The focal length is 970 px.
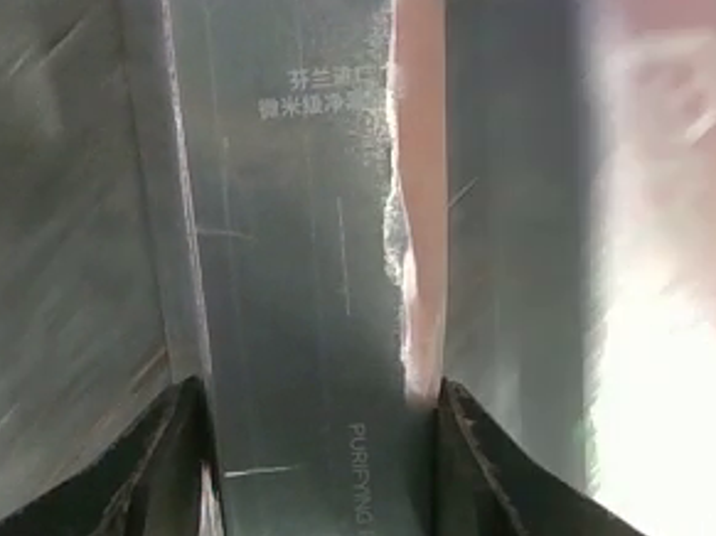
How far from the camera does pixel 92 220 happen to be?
0.15 m

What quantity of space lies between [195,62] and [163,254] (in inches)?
2.08

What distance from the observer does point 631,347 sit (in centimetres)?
15.5

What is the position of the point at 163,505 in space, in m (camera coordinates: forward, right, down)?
(0.101, -0.021, 0.025)

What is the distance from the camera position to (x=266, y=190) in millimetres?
119

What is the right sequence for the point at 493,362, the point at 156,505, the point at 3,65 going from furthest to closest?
the point at 493,362 > the point at 3,65 > the point at 156,505

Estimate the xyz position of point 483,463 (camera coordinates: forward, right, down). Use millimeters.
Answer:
(106, 14, 22)

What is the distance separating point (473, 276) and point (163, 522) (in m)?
0.10

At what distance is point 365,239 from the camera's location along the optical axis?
0.404ft

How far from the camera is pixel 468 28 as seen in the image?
0.18m

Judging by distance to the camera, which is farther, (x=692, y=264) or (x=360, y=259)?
(x=692, y=264)

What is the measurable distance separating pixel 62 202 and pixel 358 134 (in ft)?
0.19

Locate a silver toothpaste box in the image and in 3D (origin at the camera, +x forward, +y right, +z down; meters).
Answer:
(294, 188), at (0.119, -0.008, -0.010)

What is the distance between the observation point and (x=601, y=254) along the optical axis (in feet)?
0.49

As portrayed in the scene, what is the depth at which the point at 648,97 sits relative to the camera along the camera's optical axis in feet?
0.49

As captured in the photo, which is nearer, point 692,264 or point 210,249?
point 210,249

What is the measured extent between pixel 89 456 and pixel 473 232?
0.267 ft

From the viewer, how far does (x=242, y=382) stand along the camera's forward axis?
0.12 metres
